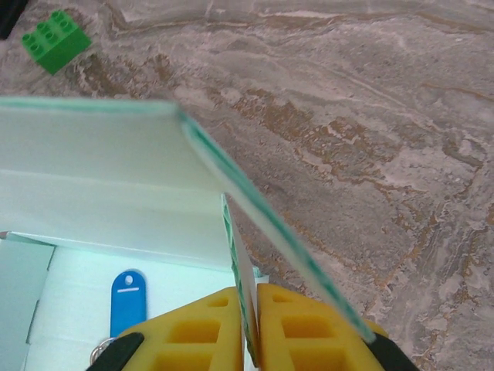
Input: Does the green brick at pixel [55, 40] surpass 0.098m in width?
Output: nope
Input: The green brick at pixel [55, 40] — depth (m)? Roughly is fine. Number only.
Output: 0.26
